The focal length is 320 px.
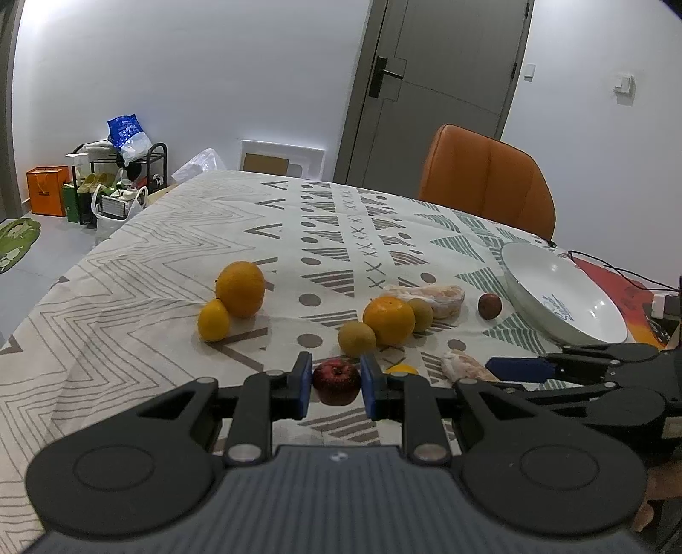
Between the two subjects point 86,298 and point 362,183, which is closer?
point 86,298

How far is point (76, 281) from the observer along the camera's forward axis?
0.211 m

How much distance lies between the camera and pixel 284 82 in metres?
1.393

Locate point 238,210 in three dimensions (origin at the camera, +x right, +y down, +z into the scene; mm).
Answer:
(-127, -95, 383)

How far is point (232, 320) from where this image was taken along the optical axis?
0.752 feet

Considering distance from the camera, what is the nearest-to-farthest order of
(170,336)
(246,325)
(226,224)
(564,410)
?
(564,410) < (170,336) < (246,325) < (226,224)

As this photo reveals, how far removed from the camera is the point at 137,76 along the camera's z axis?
4.144 feet

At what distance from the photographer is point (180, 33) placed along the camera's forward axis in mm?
1159

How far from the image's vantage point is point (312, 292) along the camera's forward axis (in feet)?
0.905

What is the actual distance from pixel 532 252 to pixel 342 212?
0.928 feet

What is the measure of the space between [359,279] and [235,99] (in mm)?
1608

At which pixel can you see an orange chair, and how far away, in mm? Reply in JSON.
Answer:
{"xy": [486, 179], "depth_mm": 790}

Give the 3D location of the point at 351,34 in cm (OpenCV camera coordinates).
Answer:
(6.9, -127.7, 124.4)

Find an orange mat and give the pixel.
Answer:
(627, 289)

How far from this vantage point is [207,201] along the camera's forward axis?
15.29 inches

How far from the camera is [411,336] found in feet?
0.836

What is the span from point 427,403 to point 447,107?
180.0cm

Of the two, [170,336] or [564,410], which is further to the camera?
[170,336]

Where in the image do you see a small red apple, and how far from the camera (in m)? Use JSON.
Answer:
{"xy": [337, 380], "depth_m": 0.126}

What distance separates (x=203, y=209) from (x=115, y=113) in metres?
1.825
